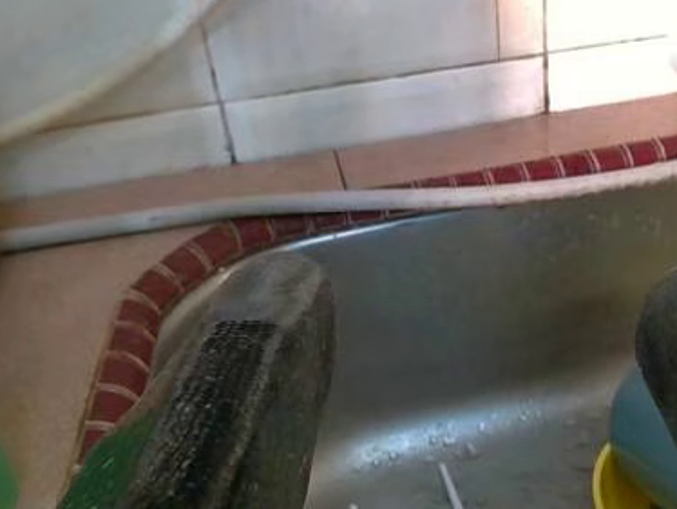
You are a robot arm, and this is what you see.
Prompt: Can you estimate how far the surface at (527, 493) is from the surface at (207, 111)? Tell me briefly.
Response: 10.3 inches or so.

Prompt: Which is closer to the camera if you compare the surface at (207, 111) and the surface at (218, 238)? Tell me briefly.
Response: Going with the surface at (218, 238).

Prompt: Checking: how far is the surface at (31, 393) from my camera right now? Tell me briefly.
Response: Roughly 10.3 inches.

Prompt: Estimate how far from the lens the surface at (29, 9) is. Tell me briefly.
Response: Roughly 14.3 inches from the viewpoint.

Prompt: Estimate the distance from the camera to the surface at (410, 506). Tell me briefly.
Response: The depth is 15.1 inches.

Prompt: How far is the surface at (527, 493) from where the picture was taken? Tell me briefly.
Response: Close to 14.6 inches.

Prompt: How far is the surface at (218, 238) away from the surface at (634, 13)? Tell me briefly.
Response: Around 10.5 inches.

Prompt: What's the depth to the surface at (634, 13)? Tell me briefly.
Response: Depth: 15.8 inches.

